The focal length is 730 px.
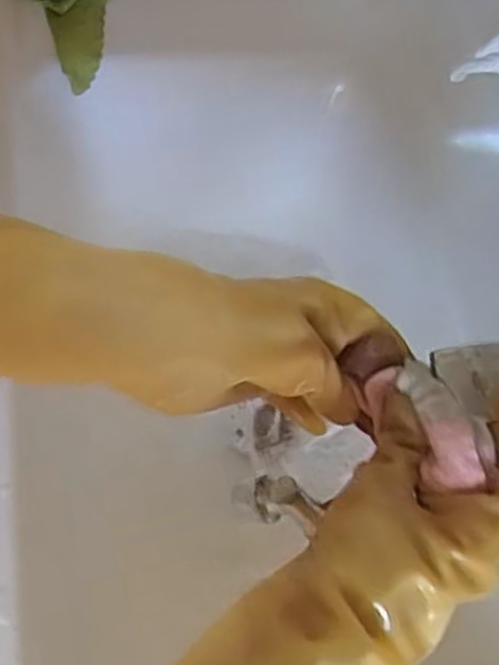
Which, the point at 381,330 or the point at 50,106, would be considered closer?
the point at 381,330

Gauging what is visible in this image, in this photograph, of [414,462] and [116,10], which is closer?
[414,462]

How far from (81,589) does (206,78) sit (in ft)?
1.34

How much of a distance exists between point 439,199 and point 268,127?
13.8 cm

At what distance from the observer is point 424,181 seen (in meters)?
0.58

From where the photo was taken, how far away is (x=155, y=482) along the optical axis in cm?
61.1

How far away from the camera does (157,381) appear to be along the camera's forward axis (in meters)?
0.36

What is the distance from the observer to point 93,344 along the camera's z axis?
329 millimetres

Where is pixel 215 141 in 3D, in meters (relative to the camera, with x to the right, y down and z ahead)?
(-0.027, -0.154, 0.575)

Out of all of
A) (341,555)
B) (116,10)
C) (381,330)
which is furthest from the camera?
(116,10)

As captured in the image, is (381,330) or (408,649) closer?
(408,649)

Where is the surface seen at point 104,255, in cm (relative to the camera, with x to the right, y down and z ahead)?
(-6.1, -3.3, 30.5)

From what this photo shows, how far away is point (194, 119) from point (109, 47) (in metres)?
0.09

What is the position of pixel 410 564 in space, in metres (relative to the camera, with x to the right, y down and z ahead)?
(0.066, 0.097, 0.363)

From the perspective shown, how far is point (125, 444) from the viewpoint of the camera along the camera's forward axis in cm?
61.1

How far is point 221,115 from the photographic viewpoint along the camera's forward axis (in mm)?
568

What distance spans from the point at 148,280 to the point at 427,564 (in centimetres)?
17.4

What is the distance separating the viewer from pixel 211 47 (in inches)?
21.88

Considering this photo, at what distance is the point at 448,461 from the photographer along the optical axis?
14.78 inches

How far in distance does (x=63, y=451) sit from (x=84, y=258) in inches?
13.57

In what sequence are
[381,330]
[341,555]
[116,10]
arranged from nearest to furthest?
[341,555], [381,330], [116,10]

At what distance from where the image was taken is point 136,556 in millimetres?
600

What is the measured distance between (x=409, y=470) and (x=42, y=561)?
336 millimetres
